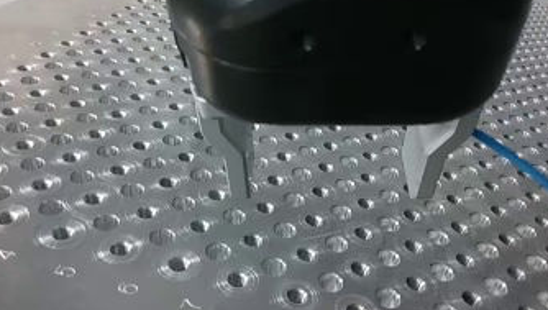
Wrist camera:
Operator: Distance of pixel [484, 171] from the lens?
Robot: 251 mm.
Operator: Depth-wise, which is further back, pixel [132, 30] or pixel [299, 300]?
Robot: Pixel [132, 30].
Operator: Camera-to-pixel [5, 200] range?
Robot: 178 mm.
